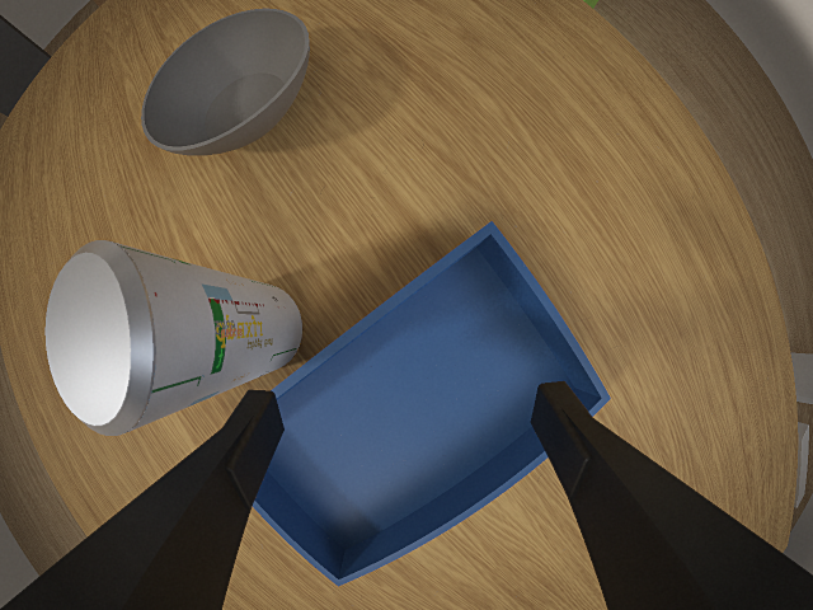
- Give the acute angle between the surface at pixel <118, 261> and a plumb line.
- 45 deg.
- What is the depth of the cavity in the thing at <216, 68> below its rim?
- 0.047 meters.
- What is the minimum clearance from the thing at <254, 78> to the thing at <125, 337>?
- 0.074 meters.
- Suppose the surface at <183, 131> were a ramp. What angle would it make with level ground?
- 57 deg.
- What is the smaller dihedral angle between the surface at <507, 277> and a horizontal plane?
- 89 deg.
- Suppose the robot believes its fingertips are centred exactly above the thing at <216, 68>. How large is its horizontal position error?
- 0.217 meters.
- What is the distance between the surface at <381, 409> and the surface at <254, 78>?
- 0.256 meters.
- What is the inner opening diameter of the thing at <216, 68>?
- 0.117 meters.
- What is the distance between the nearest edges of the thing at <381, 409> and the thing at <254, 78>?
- 0.120 meters.
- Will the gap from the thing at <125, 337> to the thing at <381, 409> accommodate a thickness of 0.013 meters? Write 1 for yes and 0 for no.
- 0
